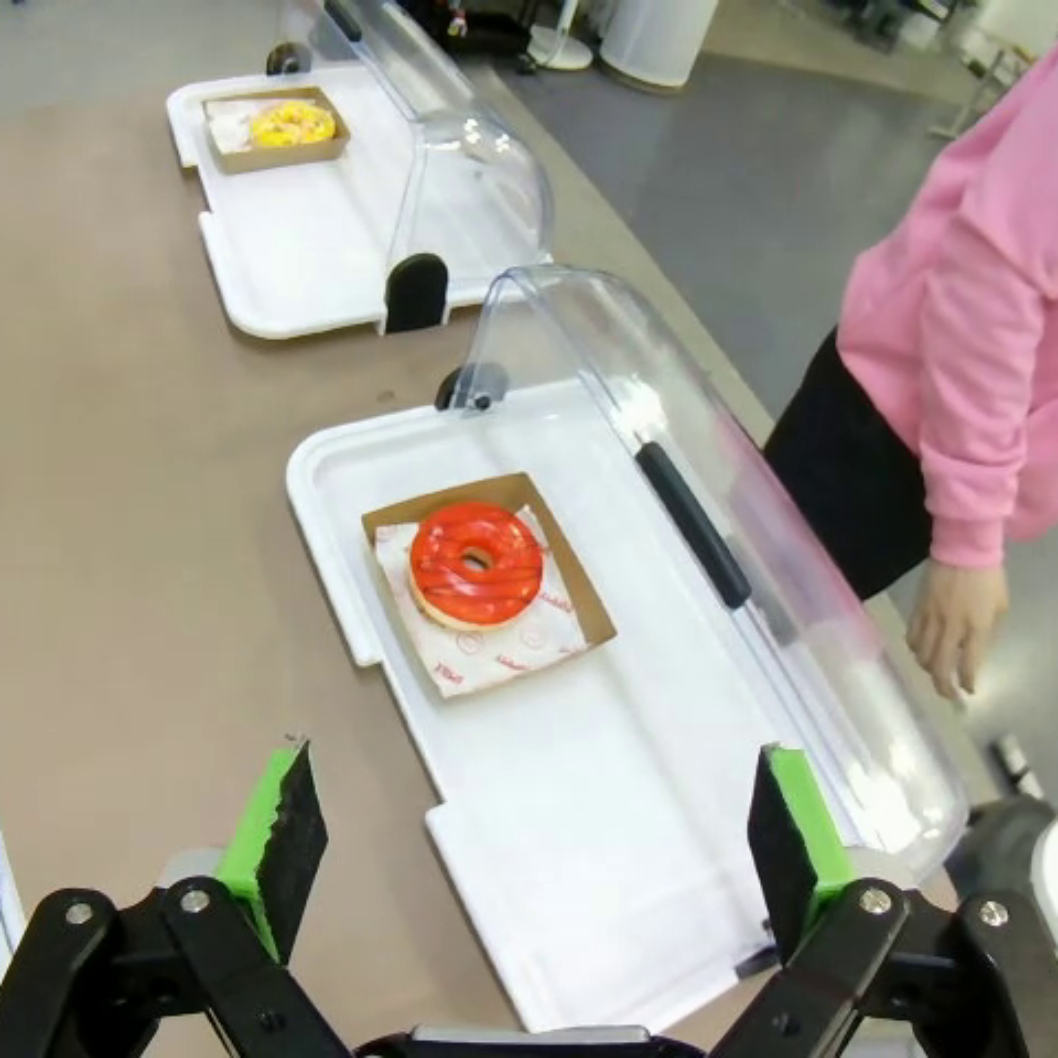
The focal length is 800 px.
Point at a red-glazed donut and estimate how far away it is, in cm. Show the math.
Location: (477, 560)
Endpoints: (411, 566), (541, 566)
Size in the image = 541 - 411 = 130 px
Physical size: about 8.6 cm
Distance = focal length * physical size / size in the image = 800 * 8.6 / 130 = 52.9 cm
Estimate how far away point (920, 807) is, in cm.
36.1
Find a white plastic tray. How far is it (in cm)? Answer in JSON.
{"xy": [594, 781], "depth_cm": 49.5}
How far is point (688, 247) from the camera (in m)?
2.387
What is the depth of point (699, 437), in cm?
43.2
